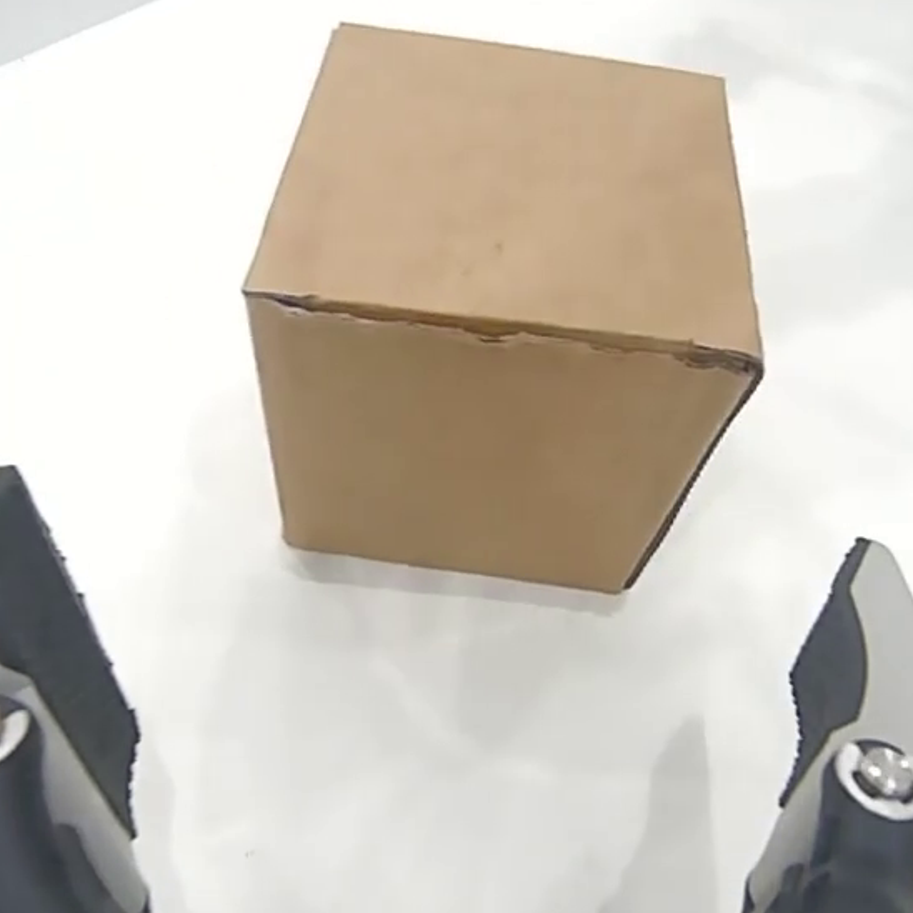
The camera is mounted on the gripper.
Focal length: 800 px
Operator: Ignore everything else; how wide is the carton in inches?
Robot: 3.2 inches
Operator: Where along the depth axis is the carton, counting from the camera in inches?
Robot: 4.9 inches
